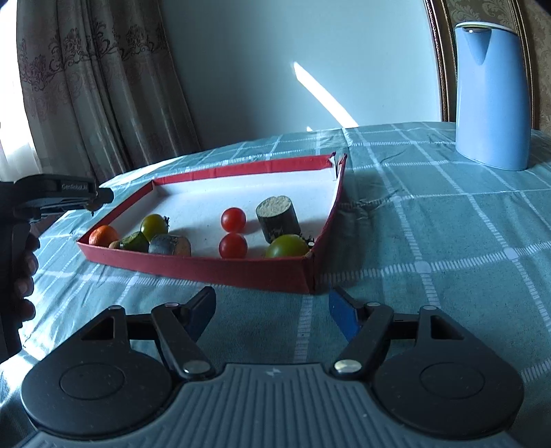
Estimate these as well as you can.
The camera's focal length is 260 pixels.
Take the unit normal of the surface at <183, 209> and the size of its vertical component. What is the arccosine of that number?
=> 1 degree.
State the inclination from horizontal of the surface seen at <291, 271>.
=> 87 degrees.
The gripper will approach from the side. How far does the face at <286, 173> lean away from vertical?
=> 22 degrees.
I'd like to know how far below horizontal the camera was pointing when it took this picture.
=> 31 degrees.
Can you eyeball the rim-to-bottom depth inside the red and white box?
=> 3.1 centimeters.
